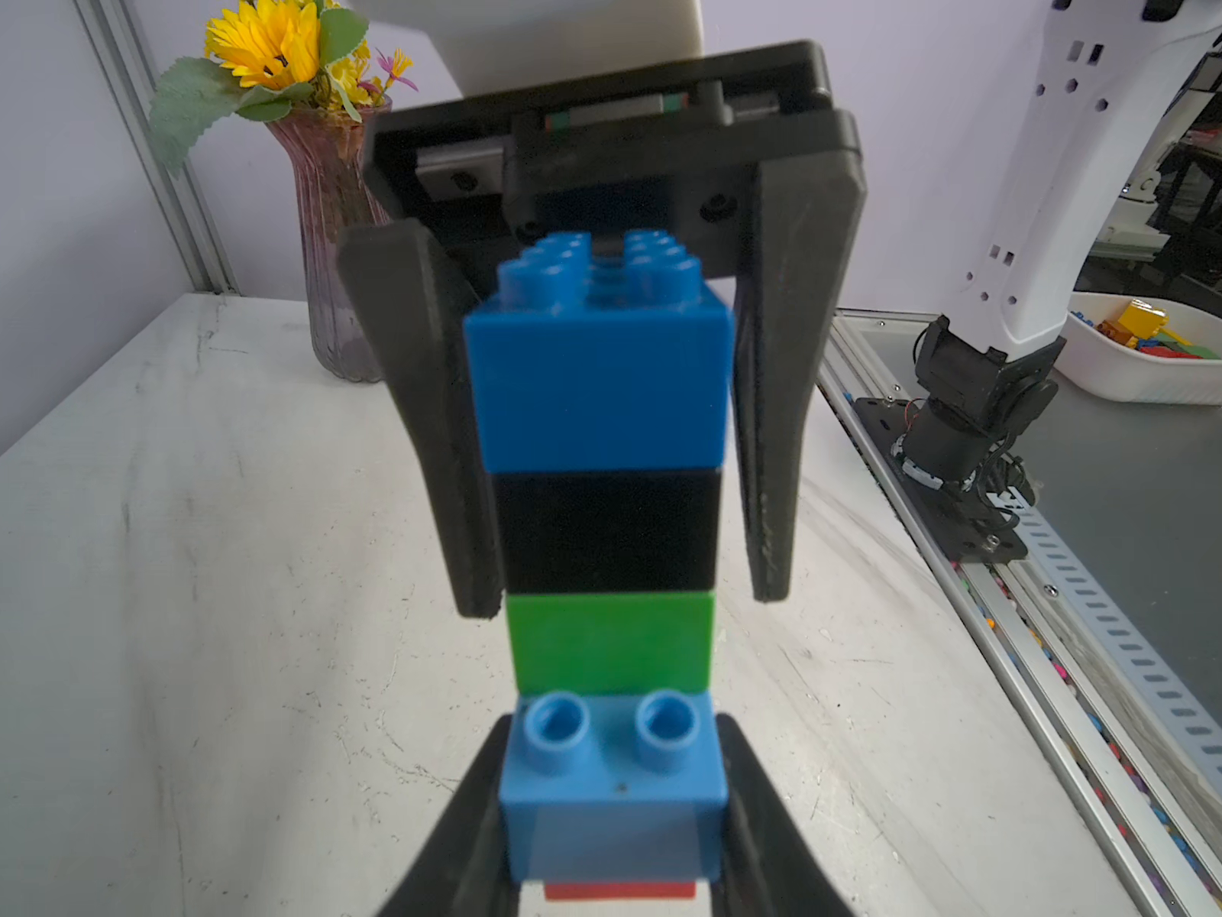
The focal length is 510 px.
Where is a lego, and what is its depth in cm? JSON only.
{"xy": [613, 785], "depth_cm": 7.1}
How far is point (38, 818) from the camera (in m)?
0.239
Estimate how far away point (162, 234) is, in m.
0.578
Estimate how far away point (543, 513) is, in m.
0.072
